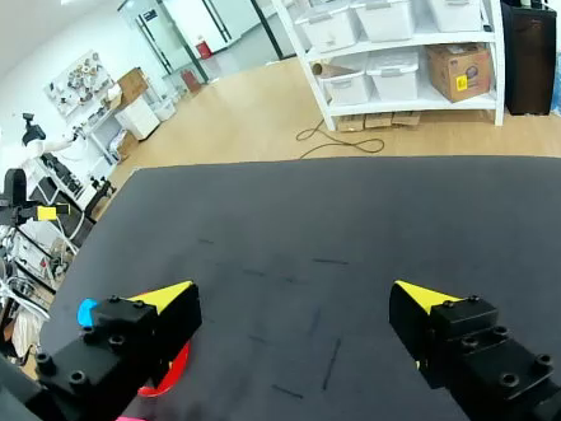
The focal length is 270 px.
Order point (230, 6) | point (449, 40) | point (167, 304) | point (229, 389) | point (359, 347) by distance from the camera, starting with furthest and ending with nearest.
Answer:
point (230, 6)
point (449, 40)
point (229, 389)
point (359, 347)
point (167, 304)

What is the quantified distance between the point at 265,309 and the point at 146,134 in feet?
13.188

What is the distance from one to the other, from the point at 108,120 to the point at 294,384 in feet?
14.345

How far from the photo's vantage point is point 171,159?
2680mm

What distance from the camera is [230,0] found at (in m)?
3.020

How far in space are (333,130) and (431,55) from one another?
81.6 cm

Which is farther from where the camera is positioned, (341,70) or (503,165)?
(341,70)

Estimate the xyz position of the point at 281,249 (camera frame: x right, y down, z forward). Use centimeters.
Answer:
(0.1, 5.4, 36.5)

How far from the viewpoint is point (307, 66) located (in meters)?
1.334

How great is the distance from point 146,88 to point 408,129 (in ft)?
12.241

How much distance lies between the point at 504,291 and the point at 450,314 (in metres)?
0.222

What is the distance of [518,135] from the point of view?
38.29 inches

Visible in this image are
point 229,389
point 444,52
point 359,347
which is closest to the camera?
point 359,347

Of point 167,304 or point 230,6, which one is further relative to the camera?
point 230,6

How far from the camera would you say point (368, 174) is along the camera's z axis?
380 mm

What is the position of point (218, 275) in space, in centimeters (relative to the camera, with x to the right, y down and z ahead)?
(-9.3, 9.6, 38.4)

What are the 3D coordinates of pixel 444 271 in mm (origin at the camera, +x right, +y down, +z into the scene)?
(173, 69, 244)

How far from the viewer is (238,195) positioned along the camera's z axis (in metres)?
0.484

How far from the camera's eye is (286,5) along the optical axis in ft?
3.906

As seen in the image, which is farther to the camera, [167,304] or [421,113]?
[421,113]

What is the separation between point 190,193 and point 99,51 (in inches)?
168.38

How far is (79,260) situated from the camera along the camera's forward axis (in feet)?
2.132

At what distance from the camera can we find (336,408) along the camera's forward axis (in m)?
0.207
